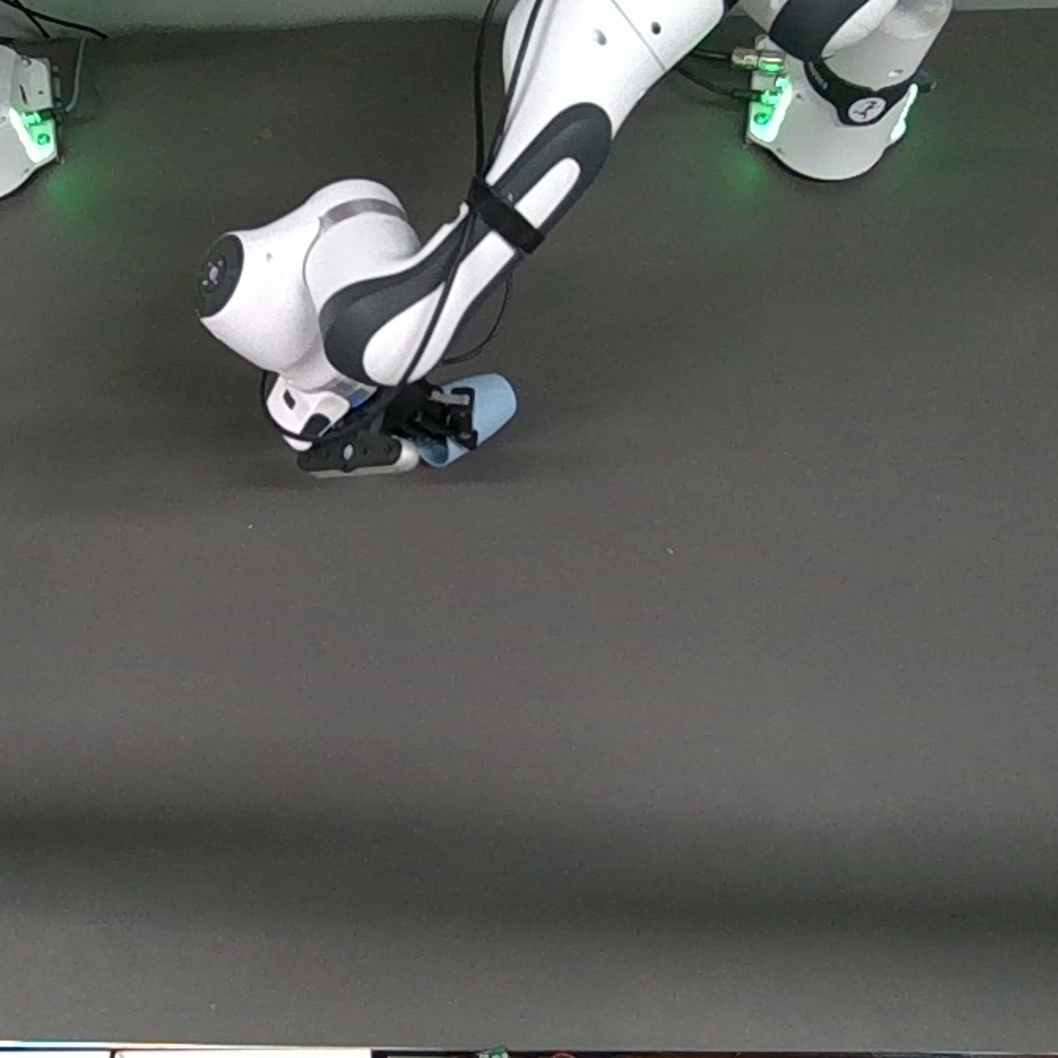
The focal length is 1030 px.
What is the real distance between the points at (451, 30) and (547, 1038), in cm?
114.9
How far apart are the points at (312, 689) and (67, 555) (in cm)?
30.5
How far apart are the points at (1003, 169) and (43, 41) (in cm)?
120.5
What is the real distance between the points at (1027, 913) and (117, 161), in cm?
126.1
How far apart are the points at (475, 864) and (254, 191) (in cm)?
80.6
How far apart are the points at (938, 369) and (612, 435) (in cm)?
36.8
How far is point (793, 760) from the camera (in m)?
1.00
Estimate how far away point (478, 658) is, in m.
1.05
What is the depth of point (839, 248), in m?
1.19
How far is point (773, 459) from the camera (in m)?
1.11
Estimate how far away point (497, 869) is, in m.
0.98
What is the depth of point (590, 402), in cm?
113.7
